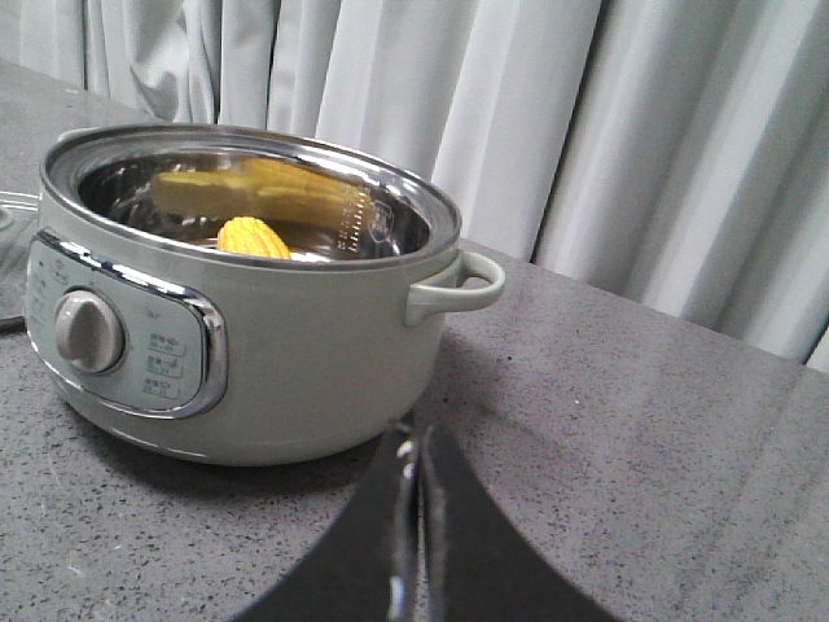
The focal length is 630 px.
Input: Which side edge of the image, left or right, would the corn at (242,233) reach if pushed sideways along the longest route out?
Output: Right.
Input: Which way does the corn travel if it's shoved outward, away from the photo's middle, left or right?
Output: Left.
